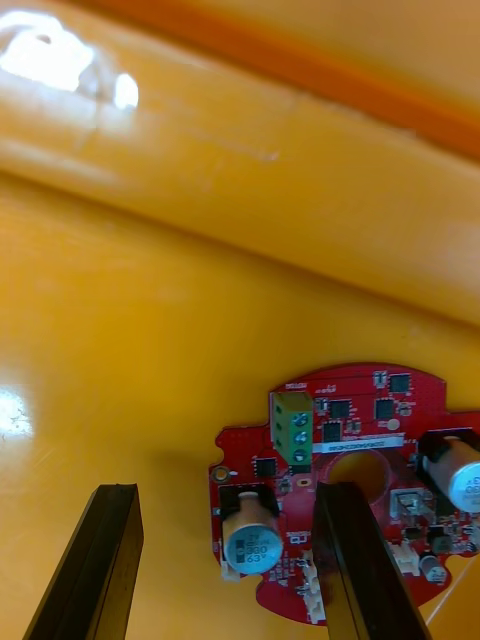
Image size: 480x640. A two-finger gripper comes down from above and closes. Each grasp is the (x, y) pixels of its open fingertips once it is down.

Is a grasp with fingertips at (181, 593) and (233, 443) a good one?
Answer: No

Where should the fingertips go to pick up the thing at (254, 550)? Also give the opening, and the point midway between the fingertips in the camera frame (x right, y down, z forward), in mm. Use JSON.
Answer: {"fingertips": [[226, 591], [271, 439]], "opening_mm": 52, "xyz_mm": [5, 62, 117]}

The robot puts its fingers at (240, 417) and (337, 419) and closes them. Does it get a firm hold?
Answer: Yes

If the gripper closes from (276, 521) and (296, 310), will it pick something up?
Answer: No

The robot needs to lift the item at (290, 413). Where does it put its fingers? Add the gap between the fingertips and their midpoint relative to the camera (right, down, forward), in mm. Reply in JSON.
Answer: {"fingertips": [[234, 420], [342, 422]], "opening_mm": 32, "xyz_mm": [17, 32, 114]}

